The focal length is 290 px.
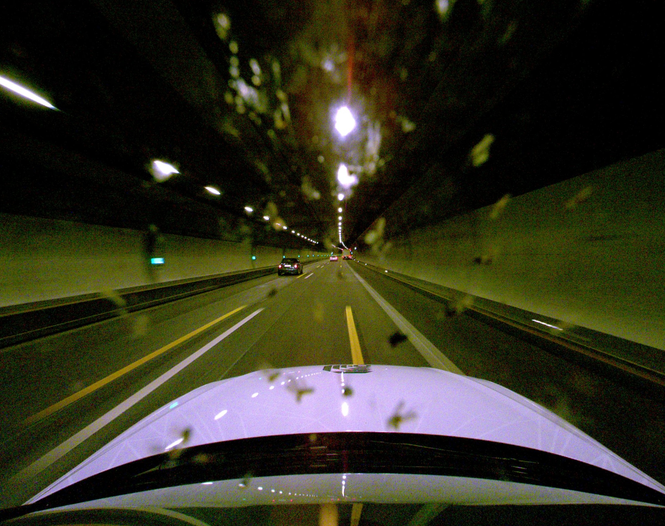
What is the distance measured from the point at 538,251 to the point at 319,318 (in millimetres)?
5665

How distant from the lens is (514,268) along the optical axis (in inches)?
317

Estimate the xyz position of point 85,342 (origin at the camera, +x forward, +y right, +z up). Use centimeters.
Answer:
(554, -445, -141)

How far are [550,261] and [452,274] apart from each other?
220 inches

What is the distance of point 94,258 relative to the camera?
13394 millimetres

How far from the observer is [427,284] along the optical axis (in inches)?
530

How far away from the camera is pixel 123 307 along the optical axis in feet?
27.2

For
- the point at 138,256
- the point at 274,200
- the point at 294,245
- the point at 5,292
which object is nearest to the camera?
the point at 5,292

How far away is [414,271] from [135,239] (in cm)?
1580

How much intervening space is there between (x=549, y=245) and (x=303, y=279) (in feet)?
46.4

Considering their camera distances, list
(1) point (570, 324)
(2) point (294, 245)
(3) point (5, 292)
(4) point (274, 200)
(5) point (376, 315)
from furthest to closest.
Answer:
(2) point (294, 245) → (4) point (274, 200) → (3) point (5, 292) → (5) point (376, 315) → (1) point (570, 324)

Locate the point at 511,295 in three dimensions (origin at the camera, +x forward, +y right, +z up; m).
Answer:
(7.90, 4.92, -0.89)

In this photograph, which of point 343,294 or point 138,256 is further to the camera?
point 138,256

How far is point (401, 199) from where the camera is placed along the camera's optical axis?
1719 centimetres

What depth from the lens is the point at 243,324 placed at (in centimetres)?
665

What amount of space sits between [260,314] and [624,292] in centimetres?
746

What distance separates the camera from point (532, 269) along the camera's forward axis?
7305mm

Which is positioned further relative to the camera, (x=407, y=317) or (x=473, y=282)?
(x=473, y=282)

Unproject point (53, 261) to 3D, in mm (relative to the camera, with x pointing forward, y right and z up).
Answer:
(11550, -10553, 85)

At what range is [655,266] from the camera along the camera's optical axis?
4.45 m

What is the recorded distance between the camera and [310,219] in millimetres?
30888

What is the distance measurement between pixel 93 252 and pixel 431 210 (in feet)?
51.1

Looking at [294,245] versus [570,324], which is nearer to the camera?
[570,324]
